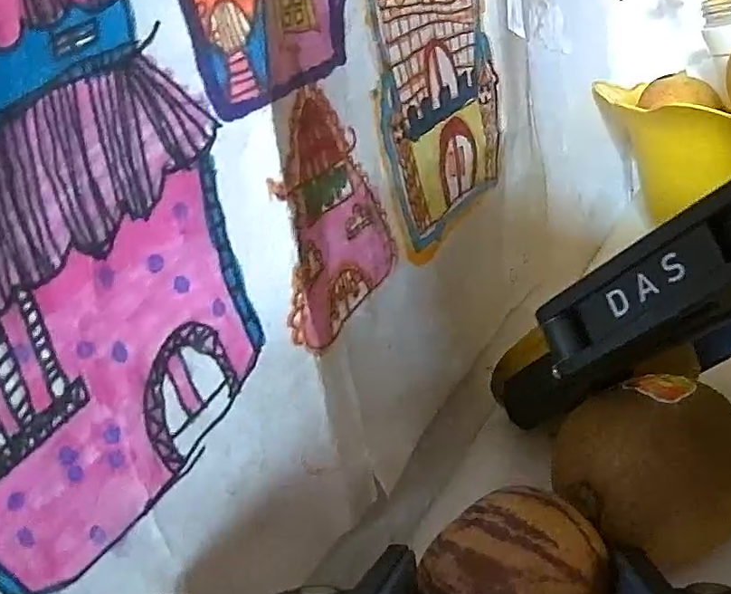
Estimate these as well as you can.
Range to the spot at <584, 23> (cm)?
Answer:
Close to 35.3 cm.
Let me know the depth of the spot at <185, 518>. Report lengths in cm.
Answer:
Somewhere near 12.0 cm.
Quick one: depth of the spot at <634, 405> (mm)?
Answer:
It's about 164 mm away.
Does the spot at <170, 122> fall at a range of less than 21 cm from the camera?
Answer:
Yep
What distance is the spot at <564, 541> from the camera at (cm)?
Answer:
Around 12.7 cm.
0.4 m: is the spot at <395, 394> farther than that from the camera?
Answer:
Nope
